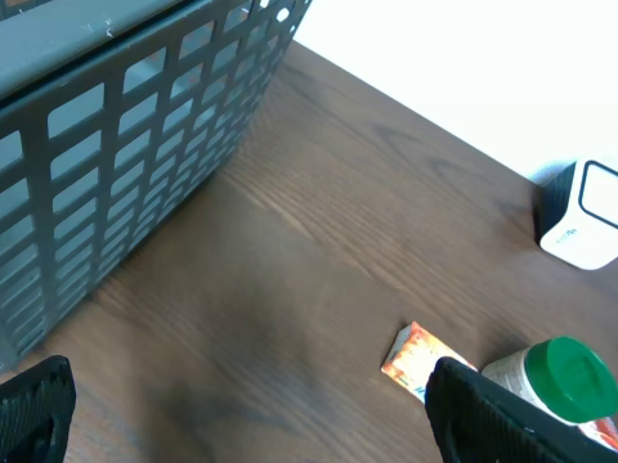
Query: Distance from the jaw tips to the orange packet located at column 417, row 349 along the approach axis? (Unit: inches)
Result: around 8.4 inches
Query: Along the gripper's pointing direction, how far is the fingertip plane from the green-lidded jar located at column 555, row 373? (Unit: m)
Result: around 0.175 metres
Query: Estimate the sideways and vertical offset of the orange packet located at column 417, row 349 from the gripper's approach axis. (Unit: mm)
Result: 149 millimetres right and 182 millimetres down
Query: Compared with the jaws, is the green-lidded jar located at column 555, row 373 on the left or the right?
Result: right
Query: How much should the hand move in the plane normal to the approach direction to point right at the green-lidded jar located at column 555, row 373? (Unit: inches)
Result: 9.6 inches right and 6.8 inches down
